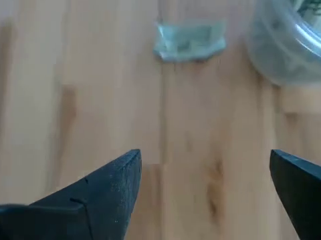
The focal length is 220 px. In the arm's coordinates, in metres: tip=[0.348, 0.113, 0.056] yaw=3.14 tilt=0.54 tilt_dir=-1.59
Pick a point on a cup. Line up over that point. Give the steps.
Cup: pixel (318, 40)
Spot straight below the gripper: (200, 159)
Gap right in the picture: about 0.056 m
Gap up in the picture: about 0.059 m
Picture right, in the arm's axes = (cos(yaw), sin(yaw)) = (cos(3.14), sin(3.14)) = (-1.000, 0.002)
Picture up, in the arm's axes = (-sin(yaw), cos(yaw)) = (-0.002, -1.000)
Move = gap right * picture right + gap up * picture up = 0.056 * (-1.000, 0.002) + 0.059 * (-0.002, -1.000) = (-0.056, -0.059) m
Goal = tip + move = (0.348, 0.113) + (-0.056, -0.059) = (0.292, 0.054) m
Length of the move = sqrt((-0.056)^2 + (-0.059)^2) = 0.081 m
Lined up before the move (within 0.02 m)? 0.081 >= 0.02, so no
